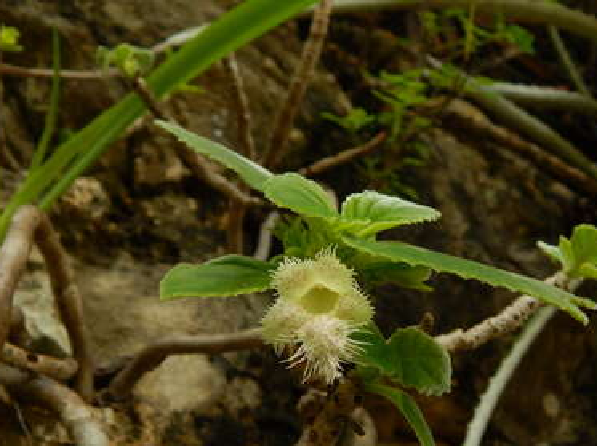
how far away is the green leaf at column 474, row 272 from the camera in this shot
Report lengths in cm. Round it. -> 21 cm
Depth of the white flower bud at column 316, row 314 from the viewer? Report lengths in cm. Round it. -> 21 cm
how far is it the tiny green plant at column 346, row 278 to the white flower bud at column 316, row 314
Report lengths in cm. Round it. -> 1 cm
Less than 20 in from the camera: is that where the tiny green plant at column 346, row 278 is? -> yes
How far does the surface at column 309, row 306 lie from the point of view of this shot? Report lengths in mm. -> 212 mm
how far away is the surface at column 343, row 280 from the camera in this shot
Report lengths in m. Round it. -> 0.21 m
